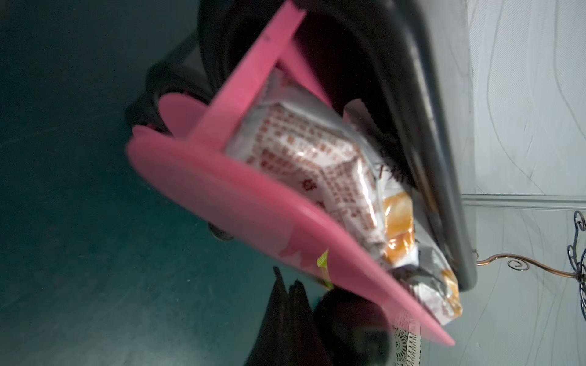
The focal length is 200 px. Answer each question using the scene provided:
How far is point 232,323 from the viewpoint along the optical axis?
8.17 inches

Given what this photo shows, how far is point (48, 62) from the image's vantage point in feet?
0.407

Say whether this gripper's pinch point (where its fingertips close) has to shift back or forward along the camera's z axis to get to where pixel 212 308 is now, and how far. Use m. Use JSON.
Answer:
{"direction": "forward", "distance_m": 0.097}

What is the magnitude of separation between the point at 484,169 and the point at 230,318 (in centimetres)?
73.1

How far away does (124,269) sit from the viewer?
14.7 centimetres

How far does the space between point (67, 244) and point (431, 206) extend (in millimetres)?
200

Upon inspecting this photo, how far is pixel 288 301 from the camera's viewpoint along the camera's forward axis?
0.080 metres

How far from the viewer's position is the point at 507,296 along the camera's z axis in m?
0.552

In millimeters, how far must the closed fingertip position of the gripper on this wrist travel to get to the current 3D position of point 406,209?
61

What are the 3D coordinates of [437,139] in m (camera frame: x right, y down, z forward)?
(0.042, -0.010, 0.058)

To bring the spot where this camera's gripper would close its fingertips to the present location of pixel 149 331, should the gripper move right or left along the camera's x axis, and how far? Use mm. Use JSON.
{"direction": "left", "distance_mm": 108}

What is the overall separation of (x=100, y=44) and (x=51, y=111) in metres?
0.053

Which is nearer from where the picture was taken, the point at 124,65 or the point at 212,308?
the point at 124,65

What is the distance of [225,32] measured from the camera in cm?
6.3

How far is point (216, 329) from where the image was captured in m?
0.195

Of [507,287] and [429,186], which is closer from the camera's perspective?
[429,186]

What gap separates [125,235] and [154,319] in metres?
0.067

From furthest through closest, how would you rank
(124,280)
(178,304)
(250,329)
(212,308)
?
1. (250,329)
2. (212,308)
3. (178,304)
4. (124,280)

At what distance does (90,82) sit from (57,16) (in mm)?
38

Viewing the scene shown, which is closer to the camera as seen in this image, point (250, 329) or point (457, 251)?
point (457, 251)

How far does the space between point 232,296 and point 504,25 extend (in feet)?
1.590

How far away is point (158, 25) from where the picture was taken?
0.168 meters

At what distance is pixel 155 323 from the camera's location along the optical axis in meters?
0.160

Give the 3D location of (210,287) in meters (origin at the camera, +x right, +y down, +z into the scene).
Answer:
(-0.075, 0.096, 0.191)

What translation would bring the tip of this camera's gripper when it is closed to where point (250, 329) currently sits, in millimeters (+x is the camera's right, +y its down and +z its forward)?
(-43, 103, 126)

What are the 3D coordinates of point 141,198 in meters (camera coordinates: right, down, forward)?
(-0.113, 0.014, 0.156)

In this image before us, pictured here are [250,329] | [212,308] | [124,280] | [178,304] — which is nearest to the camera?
[124,280]
